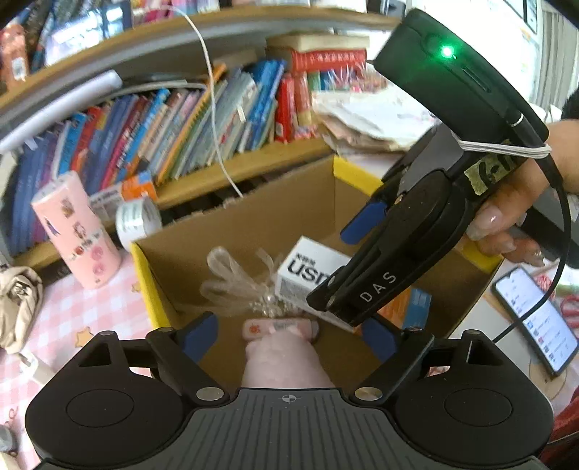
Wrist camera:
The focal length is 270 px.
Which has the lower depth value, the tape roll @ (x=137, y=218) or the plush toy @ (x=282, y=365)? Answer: The plush toy is nearer the lens.
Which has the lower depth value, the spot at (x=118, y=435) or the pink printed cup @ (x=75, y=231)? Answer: The spot at (x=118, y=435) is nearer the lens.
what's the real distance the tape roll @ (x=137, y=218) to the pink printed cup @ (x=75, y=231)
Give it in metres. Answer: That's roughly 0.095 metres.
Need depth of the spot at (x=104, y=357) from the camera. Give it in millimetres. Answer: Its depth is about 74 millimetres.
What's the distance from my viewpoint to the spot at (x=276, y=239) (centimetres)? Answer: It's about 31.7 centimetres away.
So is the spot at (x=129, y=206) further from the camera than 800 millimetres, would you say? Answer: No
